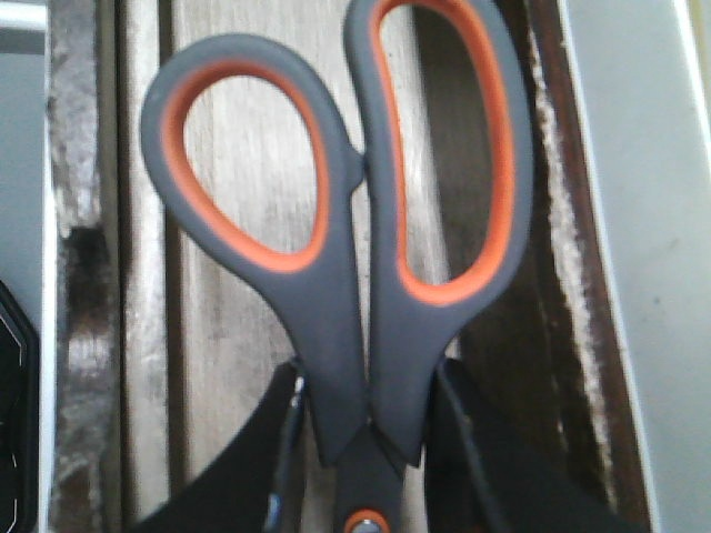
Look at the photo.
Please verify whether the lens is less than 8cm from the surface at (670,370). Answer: No.
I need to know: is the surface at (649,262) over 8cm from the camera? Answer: Yes.
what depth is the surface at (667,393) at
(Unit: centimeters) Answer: 11.1cm.
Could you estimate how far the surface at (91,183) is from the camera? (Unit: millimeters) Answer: 105mm.
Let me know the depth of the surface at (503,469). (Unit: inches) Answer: 2.7in.
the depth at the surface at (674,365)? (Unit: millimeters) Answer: 109mm.
